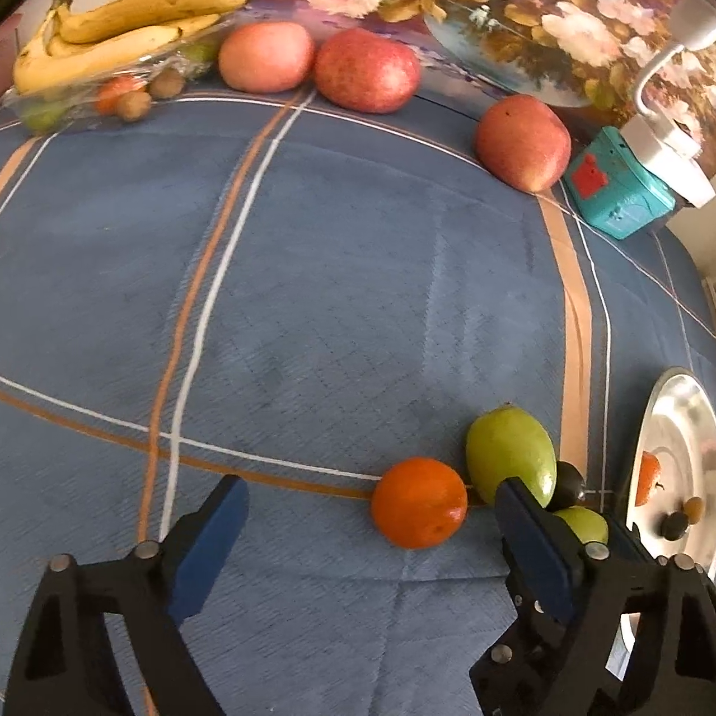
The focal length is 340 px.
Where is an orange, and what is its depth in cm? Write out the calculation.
Position in the image: (418, 505)
Endpoints: (385, 537), (453, 469)
Size in pixels = sqrt((453 - 385)^2 + (537 - 469)^2) = 96 px
Physical size: about 3.5 cm
Depth = focal length * physical size / size in pixels = 340 * 3.5 / 96 = 12.4 cm
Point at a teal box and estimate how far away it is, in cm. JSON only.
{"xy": [614, 191], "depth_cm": 20.6}
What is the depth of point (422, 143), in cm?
20.4
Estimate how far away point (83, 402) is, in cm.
11.1
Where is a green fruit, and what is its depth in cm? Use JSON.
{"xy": [508, 444], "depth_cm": 12.8}
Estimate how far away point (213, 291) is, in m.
0.139
